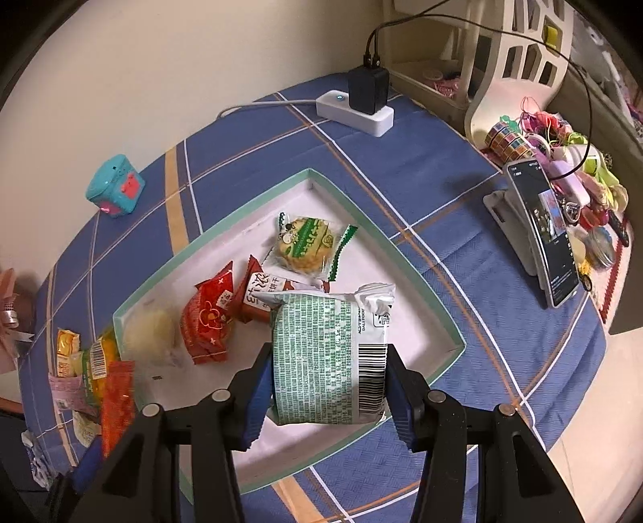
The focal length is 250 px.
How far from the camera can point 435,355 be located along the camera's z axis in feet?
0.637

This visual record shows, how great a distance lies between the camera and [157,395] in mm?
203

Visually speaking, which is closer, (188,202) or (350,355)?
(350,355)

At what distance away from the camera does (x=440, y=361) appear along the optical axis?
186mm

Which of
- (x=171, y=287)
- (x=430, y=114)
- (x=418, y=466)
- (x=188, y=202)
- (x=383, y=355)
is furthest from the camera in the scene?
(x=430, y=114)

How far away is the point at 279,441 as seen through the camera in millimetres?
182

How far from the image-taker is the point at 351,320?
0.101 metres

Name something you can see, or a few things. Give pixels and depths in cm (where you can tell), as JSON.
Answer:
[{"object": "pale round bun", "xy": [151, 334], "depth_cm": 18.8}, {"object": "green-wrapped biscuit", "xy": [308, 241], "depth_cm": 21.9}, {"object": "power strip", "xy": [354, 115], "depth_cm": 28.6}, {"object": "brown-red packet", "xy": [254, 311], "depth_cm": 19.9}, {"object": "propped phone", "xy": [541, 229]}, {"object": "red packet", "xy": [207, 322], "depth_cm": 17.9}]

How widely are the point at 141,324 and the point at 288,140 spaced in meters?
0.299

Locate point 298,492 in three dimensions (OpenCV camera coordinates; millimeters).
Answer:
(-25, 189, 163)

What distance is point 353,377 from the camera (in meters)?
0.098

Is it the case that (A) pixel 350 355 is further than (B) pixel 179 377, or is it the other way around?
(B) pixel 179 377

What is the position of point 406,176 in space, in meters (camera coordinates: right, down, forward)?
(0.097, -0.127, 0.266)

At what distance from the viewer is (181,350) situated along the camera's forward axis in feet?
0.715

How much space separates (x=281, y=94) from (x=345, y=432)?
53.0 centimetres

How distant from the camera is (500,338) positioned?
19.2 centimetres

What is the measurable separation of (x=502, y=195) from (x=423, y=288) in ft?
0.577

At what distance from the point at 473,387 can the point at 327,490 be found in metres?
0.161
